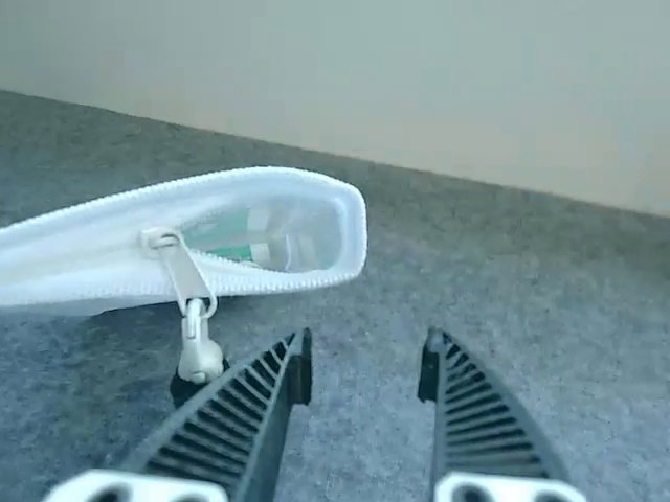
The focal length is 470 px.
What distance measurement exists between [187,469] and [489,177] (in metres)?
0.450

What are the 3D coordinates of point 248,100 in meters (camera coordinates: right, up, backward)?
(-0.097, 0.149, -0.466)

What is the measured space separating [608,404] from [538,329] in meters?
0.062

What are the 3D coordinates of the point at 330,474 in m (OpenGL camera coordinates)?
(-0.009, -0.111, -0.235)

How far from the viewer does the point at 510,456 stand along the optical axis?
8.5cm

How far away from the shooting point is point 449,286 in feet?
1.161

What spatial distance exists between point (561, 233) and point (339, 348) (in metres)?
0.251

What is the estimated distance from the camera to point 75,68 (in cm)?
47.3

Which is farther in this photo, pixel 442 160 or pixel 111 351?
pixel 442 160

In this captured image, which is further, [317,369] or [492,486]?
[317,369]

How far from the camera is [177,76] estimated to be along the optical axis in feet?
1.513

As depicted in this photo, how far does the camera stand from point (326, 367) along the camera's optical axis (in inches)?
11.15

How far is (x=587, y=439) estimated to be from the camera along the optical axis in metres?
0.267

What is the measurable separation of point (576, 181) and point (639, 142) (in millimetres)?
62

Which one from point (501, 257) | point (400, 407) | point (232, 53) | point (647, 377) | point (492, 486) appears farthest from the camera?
point (232, 53)

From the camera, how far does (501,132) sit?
45.2 centimetres

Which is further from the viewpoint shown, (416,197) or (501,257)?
(416,197)

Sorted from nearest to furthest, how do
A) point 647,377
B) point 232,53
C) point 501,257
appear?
point 647,377
point 501,257
point 232,53

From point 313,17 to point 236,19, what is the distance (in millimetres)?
70

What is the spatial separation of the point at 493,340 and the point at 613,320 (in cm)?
10.2

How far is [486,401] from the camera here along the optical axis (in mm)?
100

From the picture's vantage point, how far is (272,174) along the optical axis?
13.3 cm

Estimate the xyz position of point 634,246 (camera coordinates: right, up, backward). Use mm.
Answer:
(260, 5, -428)
